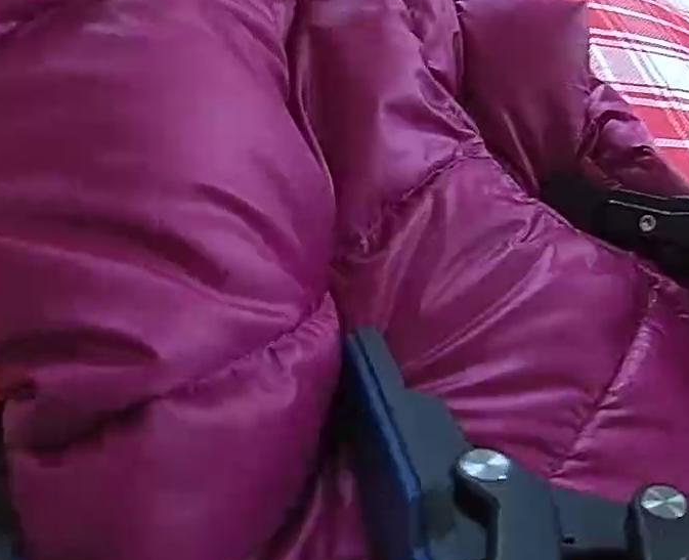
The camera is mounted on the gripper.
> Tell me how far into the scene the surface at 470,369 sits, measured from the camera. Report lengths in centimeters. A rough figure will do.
15 cm
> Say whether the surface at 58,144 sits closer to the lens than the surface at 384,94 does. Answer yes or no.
Yes
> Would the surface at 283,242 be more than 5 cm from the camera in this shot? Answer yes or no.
Yes
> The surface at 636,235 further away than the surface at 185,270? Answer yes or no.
Yes
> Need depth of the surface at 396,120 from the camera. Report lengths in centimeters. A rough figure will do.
15 cm
